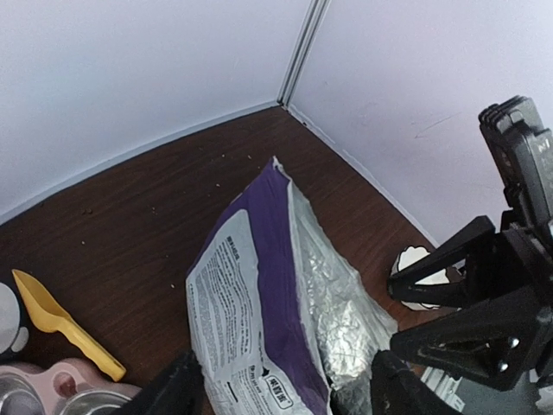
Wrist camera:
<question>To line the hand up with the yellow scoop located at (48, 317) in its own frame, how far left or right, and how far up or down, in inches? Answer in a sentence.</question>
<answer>Move the gripper 12.7 in to the left and 6.2 in down.</answer>
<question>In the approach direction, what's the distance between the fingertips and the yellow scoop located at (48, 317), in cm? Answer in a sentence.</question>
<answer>The yellow scoop located at (48, 317) lies ahead of the gripper tips, along the gripper axis, by 14.1 cm.</answer>
